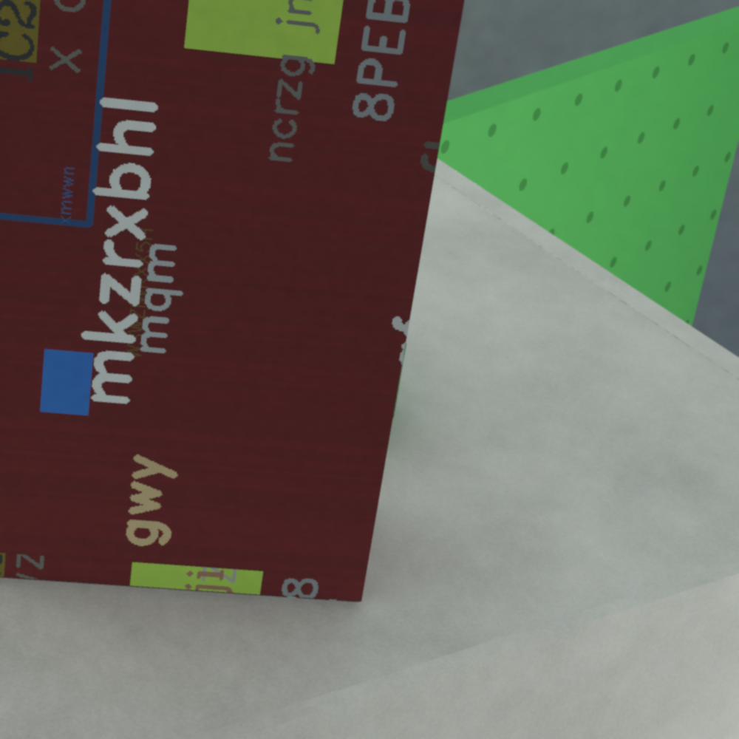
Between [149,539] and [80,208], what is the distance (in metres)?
0.080

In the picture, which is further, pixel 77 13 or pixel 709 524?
pixel 709 524

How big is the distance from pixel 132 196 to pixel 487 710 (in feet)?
0.473

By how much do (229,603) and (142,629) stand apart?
22 mm

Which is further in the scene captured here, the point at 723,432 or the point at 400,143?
the point at 723,432

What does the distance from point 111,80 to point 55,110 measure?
13 millimetres

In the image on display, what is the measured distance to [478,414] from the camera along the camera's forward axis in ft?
1.717

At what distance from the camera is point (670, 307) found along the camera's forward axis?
4.616 feet

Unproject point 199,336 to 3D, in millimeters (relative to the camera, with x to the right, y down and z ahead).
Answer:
(-35, -7, 402)

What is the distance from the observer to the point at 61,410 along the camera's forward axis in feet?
1.339

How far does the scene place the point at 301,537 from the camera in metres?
0.429

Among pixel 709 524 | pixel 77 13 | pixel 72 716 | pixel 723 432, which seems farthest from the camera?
pixel 723 432

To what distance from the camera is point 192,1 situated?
367mm

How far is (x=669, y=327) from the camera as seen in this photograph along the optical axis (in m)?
0.586

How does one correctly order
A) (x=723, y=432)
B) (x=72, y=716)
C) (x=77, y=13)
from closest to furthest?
(x=77, y=13)
(x=72, y=716)
(x=723, y=432)

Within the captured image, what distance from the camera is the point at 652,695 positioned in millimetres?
476

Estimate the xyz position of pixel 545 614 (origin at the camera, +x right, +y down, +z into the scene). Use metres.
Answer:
(0.040, 0.056, 0.446)

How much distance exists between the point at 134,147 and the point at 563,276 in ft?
0.828

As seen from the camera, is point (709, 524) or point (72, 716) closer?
point (72, 716)

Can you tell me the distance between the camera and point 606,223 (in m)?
1.270

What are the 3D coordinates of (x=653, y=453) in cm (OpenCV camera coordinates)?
(7.6, 2.2, 51.9)

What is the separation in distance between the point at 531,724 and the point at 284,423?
98 millimetres

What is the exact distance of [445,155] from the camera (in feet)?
3.537
